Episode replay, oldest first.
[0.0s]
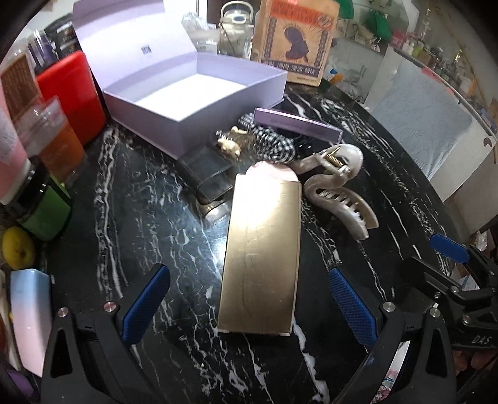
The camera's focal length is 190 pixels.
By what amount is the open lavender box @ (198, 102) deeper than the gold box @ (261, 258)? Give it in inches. Roughly 6.7 inches
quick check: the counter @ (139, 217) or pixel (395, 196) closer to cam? The counter @ (139, 217)
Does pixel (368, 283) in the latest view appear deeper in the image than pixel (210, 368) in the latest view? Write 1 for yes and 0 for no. 1
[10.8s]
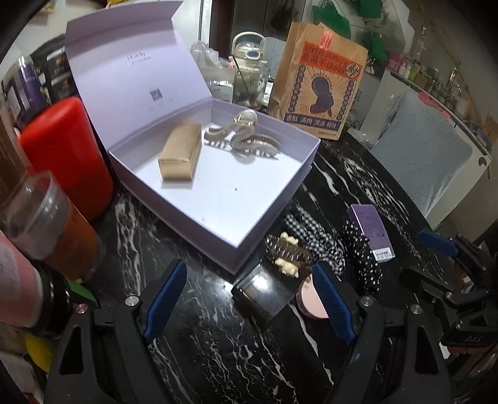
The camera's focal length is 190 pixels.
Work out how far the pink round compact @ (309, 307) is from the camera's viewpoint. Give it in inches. Roughly 6.0 inches
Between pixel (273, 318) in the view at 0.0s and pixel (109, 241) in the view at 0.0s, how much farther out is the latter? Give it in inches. Roughly 2.0 inches
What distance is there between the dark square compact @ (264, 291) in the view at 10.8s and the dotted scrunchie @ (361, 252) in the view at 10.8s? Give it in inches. Roughly 5.2 inches
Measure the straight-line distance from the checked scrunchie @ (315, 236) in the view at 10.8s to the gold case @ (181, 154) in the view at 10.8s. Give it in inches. Roughly 7.5 inches
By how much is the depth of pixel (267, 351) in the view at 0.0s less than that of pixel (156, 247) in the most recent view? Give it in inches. 3.3 inches
